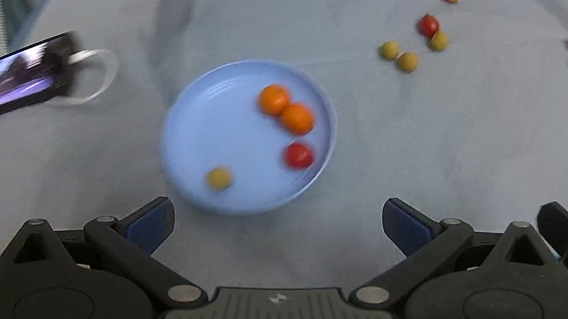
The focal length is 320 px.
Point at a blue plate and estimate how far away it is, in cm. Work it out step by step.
Location: (204, 111)
Edge pixels: (161, 152), (335, 122)
Apparent span = sqrt((335 - 161)^2 + (152 - 122)^2) = 177 px
Real span: about 19.8 cm
Depth = focal length * real span / apparent span = 320 * 19.8 / 177 = 35.8 cm
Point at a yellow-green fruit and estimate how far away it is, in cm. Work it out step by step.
Location: (219, 178)
Edge pixels: (205, 179), (232, 179)
Apparent span = 232 - 205 = 27 px
Real span: about 2.9 cm
Depth = focal length * real span / apparent span = 320 * 2.9 / 27 = 34.4 cm
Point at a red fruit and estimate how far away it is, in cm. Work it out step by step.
Location: (299, 155)
Edge pixels: (287, 145), (309, 167)
Apparent span = sqrt((309 - 287)^2 + (167 - 145)^2) = 31 px
Real span: about 3.2 cm
Depth = focal length * real span / apparent span = 320 * 3.2 / 31 = 33.0 cm
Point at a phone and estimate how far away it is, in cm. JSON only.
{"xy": [16, 83], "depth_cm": 23.4}
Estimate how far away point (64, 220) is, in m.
0.217
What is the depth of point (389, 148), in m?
0.353
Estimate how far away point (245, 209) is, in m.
0.311
